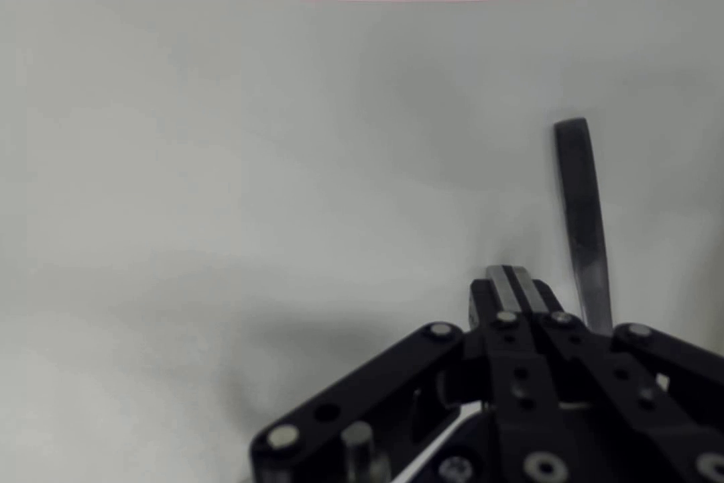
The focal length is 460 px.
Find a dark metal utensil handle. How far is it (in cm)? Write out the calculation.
Position in the image: (581, 200)
Endpoints: (566, 230), (602, 224)
Apparent size = √((602 - 566)² + (230 - 224)²) = 36 px
True size ≈ 1.2 cm
Depth = focal length × true size / apparent size = 460 × 1.2 / 36 = 15.3 cm
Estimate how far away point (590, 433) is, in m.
0.088
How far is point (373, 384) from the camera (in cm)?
9.9
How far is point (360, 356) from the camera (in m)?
0.186
